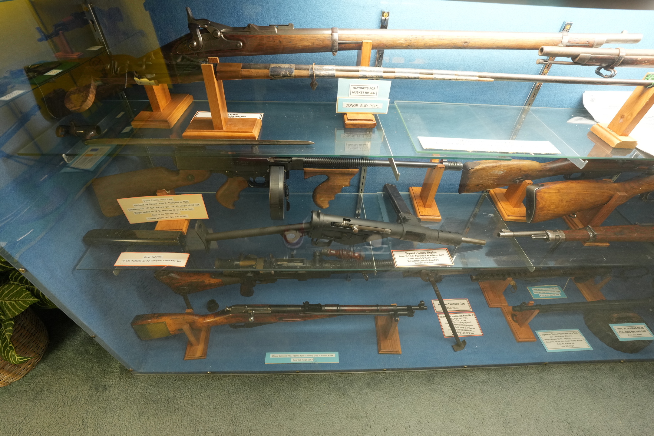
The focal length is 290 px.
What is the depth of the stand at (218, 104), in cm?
54.7
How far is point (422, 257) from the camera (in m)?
0.766
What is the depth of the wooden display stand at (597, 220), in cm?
81.7
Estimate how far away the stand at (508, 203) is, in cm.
86.7
